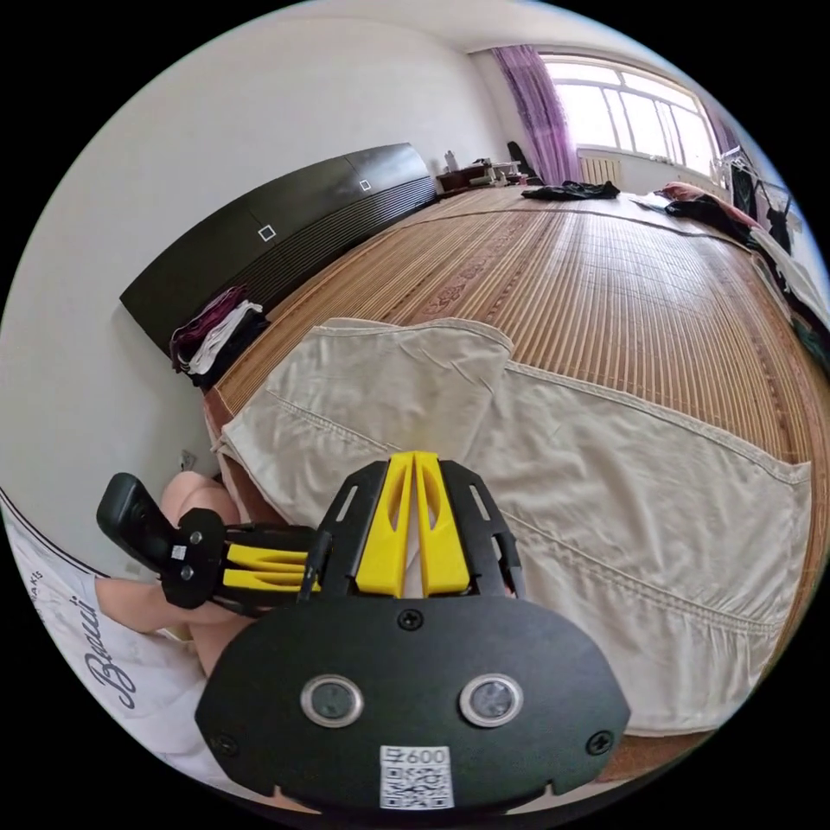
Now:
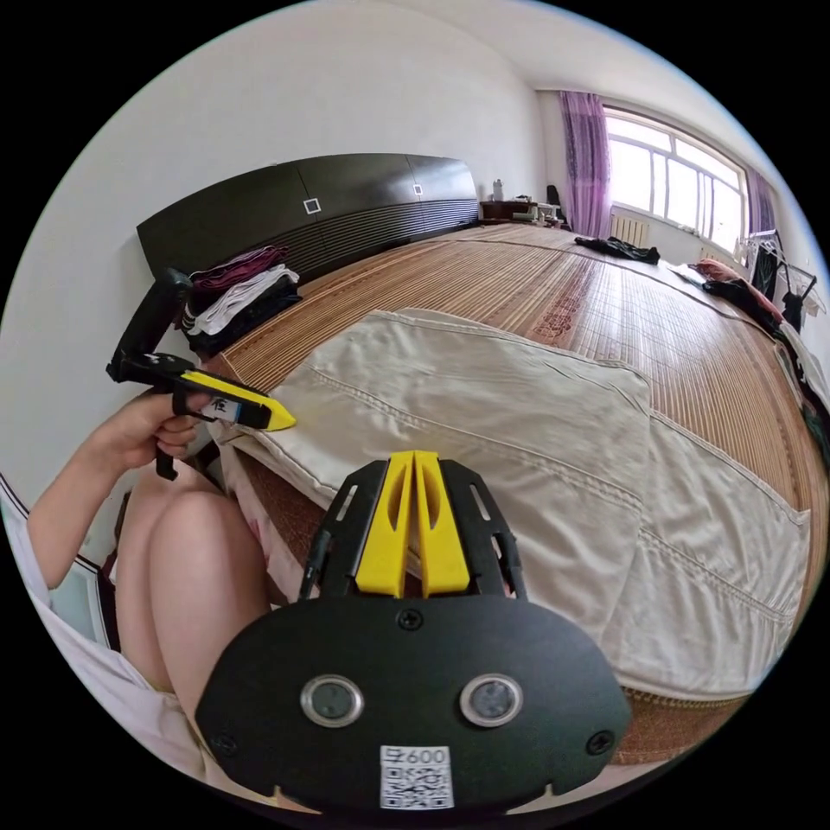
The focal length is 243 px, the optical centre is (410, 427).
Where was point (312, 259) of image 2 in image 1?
[278, 281]
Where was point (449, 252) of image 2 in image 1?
[392, 243]
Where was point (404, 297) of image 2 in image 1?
[336, 307]
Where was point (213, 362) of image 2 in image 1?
[209, 394]
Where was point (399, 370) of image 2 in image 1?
[304, 381]
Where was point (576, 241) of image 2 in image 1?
[523, 195]
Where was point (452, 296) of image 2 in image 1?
[372, 295]
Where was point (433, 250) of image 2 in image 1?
[379, 245]
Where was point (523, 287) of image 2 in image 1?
[436, 267]
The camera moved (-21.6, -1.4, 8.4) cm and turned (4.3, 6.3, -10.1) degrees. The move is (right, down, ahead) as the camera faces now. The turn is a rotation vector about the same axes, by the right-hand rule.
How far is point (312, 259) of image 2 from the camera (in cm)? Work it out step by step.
In image 1: (278, 281)
Lens distortion: too large to triangulate
Estimated depth: about 110.8 cm
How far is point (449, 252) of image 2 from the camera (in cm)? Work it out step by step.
In image 1: (392, 243)
Lens distortion: too large to triangulate
Estimated depth: about 85.3 cm
